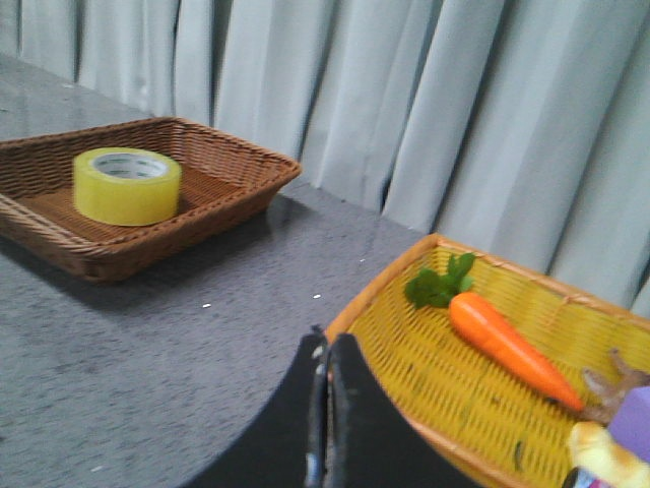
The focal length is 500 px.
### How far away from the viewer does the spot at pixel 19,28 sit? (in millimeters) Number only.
1032

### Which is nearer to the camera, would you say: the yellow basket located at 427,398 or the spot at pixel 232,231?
yellow basket located at 427,398

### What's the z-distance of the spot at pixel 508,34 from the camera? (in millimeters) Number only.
596

